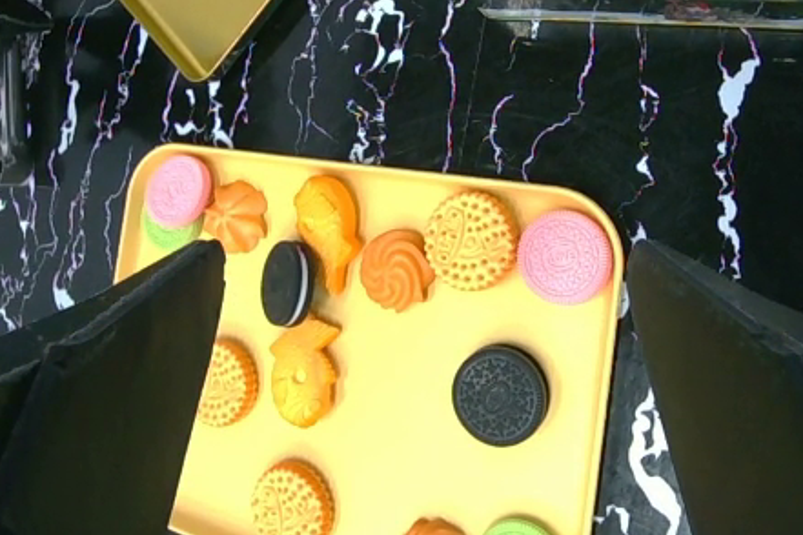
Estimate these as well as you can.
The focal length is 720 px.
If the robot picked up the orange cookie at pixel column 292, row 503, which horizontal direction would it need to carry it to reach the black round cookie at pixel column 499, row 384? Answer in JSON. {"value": "right"}
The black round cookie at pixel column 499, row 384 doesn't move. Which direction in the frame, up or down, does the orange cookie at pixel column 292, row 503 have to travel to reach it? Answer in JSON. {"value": "up"}
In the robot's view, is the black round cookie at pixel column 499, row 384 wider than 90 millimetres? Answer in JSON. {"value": false}
